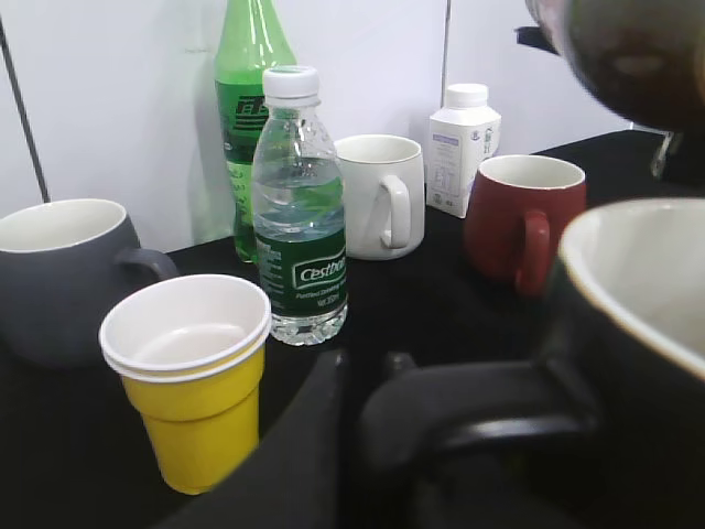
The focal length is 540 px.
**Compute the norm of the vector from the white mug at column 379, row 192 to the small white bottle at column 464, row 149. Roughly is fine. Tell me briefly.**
My estimate is 0.14m.

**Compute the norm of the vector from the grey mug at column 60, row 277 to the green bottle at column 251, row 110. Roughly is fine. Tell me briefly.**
My estimate is 0.17m.

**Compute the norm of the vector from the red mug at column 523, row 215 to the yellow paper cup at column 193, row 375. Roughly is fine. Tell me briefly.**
My estimate is 0.27m.

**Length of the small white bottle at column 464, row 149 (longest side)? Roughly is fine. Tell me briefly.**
It comes to about 0.13m.

